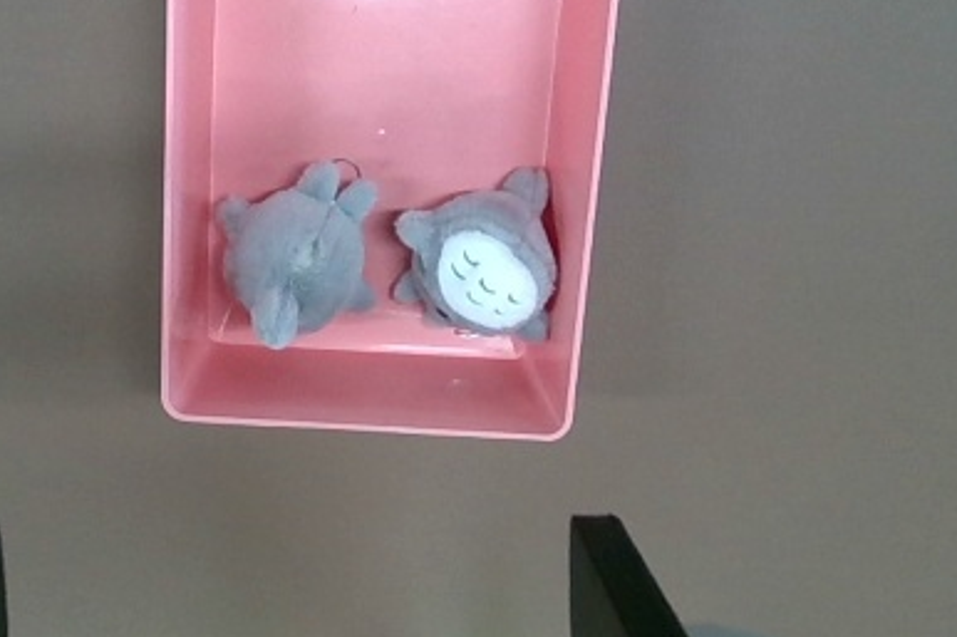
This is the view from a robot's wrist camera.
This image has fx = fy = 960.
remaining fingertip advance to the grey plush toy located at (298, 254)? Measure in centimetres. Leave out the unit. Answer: 41
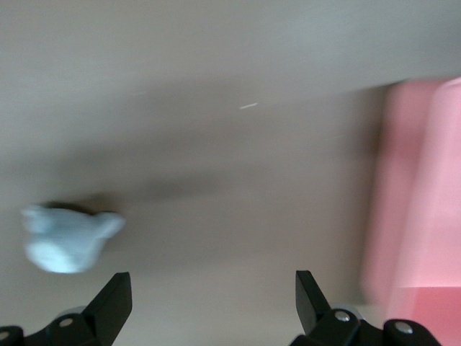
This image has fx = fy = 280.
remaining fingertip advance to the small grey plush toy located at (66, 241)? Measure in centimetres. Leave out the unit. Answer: 20
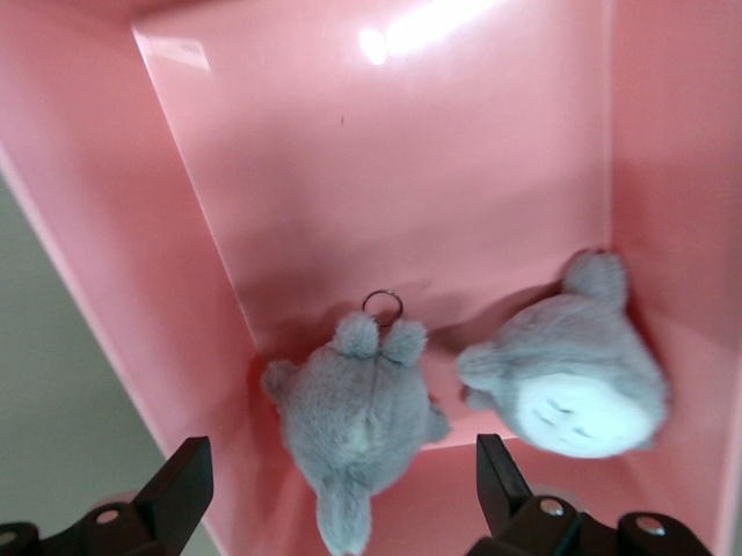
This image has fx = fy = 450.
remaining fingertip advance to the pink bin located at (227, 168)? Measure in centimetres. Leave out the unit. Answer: 9
